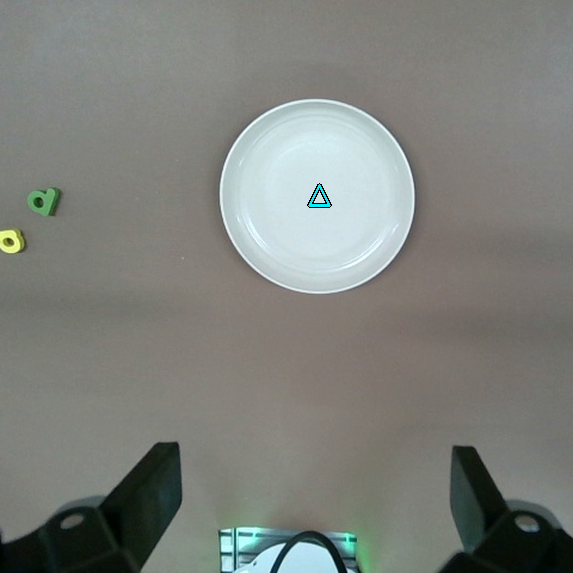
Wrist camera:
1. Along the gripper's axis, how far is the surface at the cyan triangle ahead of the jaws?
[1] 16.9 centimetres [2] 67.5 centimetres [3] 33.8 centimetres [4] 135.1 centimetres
3
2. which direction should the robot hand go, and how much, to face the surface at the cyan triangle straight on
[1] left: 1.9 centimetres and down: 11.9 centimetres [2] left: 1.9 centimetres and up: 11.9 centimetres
2
